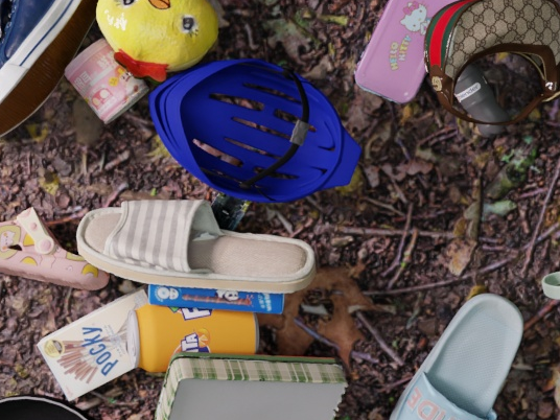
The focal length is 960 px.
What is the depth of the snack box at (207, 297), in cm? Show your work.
Edges: (147, 295), (283, 304)
True size parallel to the image plane ≈ 15.7 cm
Size in pixels = √((283 − 147)² + (304 − 295)²) = 136 px
Depth = focal length × true size / size in pixels = 960 × 15.7 / 136 = 110.8 cm
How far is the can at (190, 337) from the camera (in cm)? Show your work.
Edges: (138, 338), (258, 338)
True size parallel to the image plane ≈ 13.8 cm
Size in pixels = 258 − 138 = 120 px
Depth = focal length × true size / size in pixels = 960 × 13.8 / 120 = 110.4 cm
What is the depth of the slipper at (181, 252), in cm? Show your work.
Edges: (75, 234), (315, 253)
True size parallel to the image plane ≈ 26.7 cm
Size in pixels = √((315 − 75)² + (253 − 234)²) = 241 px
Depth = focal length × true size / size in pixels = 960 × 26.7 / 241 = 106.4 cm
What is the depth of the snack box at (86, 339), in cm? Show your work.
Edges: (41, 355), (147, 298)
True size parallel to the image plane ≈ 14.5 cm
Size in pixels = √((147 − 41)² + (355 − 298)²) = 120 px
Depth = focal length × true size / size in pixels = 960 × 14.5 / 120 = 116.0 cm
